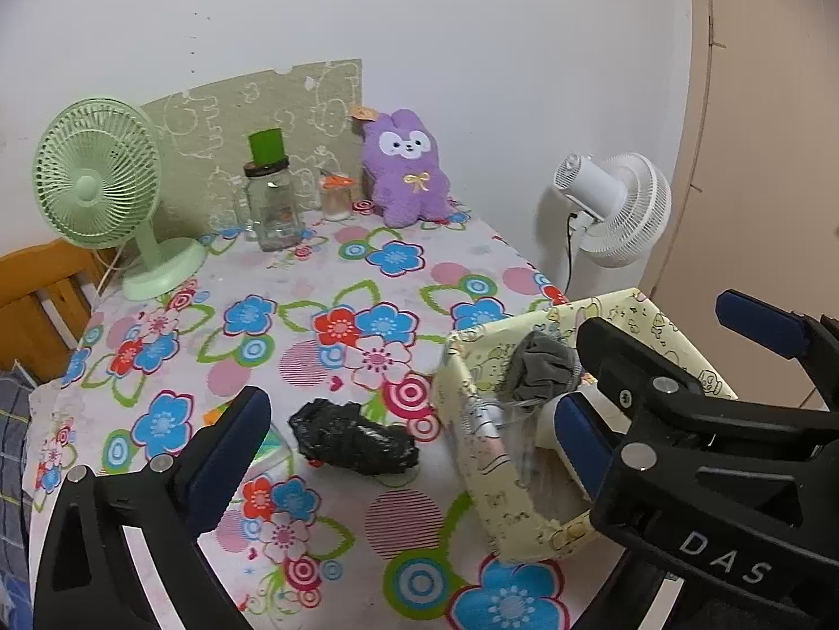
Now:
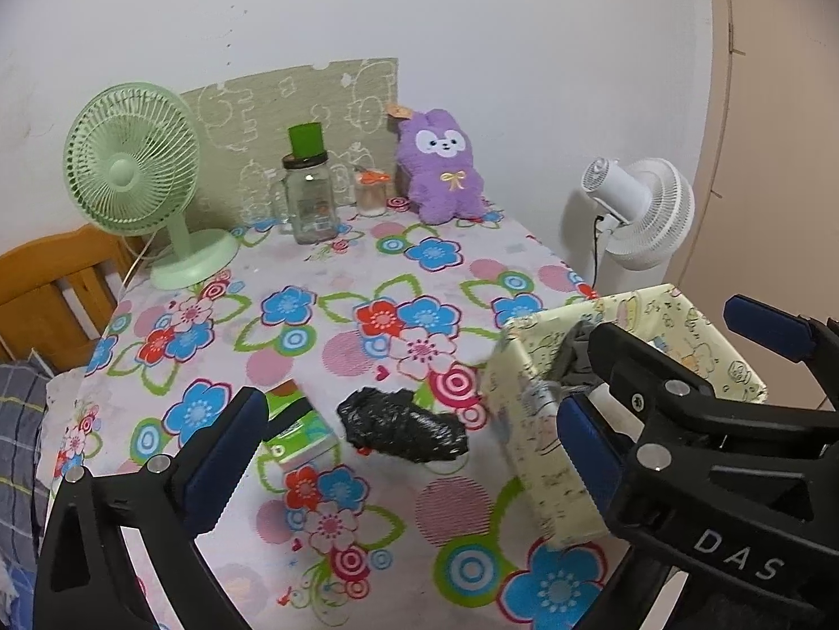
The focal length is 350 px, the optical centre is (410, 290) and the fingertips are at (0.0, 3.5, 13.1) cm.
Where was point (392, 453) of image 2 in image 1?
[342, 466]
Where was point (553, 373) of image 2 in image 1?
[507, 384]
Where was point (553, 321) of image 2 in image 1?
[501, 333]
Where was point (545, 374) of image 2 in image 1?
[498, 385]
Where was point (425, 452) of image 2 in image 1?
[374, 465]
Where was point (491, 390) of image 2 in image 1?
[440, 403]
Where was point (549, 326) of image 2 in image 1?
[497, 337]
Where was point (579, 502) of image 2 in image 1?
[517, 526]
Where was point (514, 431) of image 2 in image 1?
[459, 446]
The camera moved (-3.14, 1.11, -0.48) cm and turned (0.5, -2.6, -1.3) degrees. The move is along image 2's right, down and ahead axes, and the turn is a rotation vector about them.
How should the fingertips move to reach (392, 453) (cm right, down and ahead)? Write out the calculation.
In image 1: (342, 466)
Lens distortion: too large to triangulate
Depth ≈ 25.5 cm
Right of the camera ≈ -1.4 cm
Down from the camera ≈ 12.9 cm
From the fingertips = (right, down, depth) - fingertips = (-1.4, 12.9, 25.5) - (0.0, 3.5, 13.1) = (-1.4, 9.4, 12.4) cm
Is that point where the fingertips would close? no
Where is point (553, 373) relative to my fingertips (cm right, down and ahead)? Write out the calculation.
In image 1: (507, 384)
Lens distortion: too large to triangulate
Depth ≈ 26.5 cm
Right of the camera ≈ 11.8 cm
Down from the camera ≈ 6.8 cm
From the fingertips = (right, down, depth) - fingertips = (11.8, 6.8, 26.5) - (0.0, 3.5, 13.1) = (11.8, 3.3, 13.4) cm
Is that point where the fingertips would close? no
